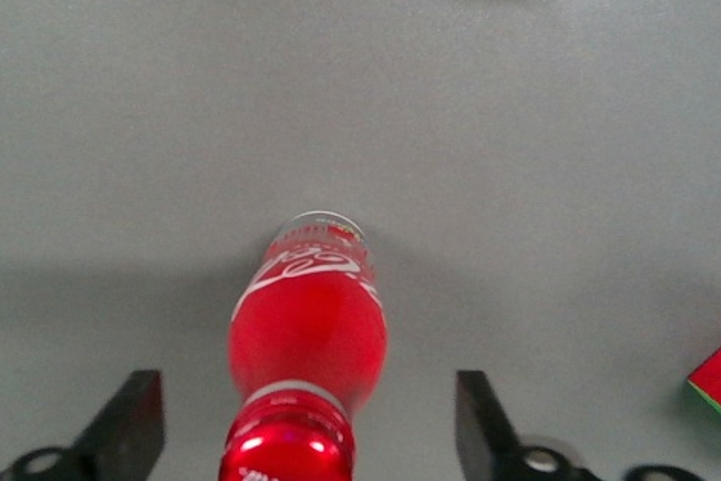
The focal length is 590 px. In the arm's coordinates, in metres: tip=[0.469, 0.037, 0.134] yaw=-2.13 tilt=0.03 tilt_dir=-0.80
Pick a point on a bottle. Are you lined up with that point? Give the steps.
Bottle: pixel (306, 323)
Going straight down, the gripper lands at: (302, 388)
Gap right in the picture ≈ 0.000 m
Gap up in the picture ≈ 0.011 m
Picture right, in the arm's axes = (cos(yaw), sin(yaw)) = (cos(-2.13), sin(-2.13)) = (-0.531, -0.848)
Picture up, in the arm's axes = (-sin(yaw), cos(yaw)) = (0.848, -0.531)
Move = gap right · picture right + gap up · picture up = 0.000 · (-0.531, -0.848) + 0.011 · (0.848, -0.531) = (0.009, -0.006) m
New position = tip + move = (0.469, 0.037) + (0.009, -0.006) = (0.478, 0.031) m
Distance to move = √(0.009² + (-0.006)²) = 0.011 m
Lined up (within 0.02 m)? 0.011 < 0.02, so yes
